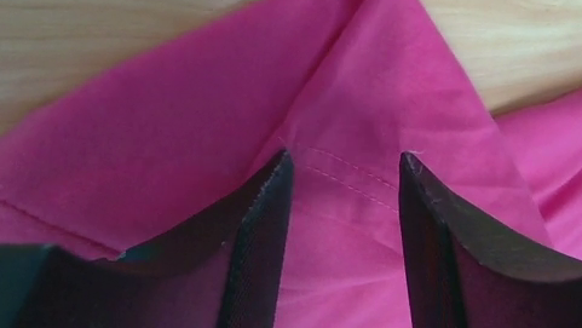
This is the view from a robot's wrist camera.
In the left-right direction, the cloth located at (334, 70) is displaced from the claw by 3 millimetres to the left.
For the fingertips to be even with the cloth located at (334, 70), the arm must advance 17 millimetres.
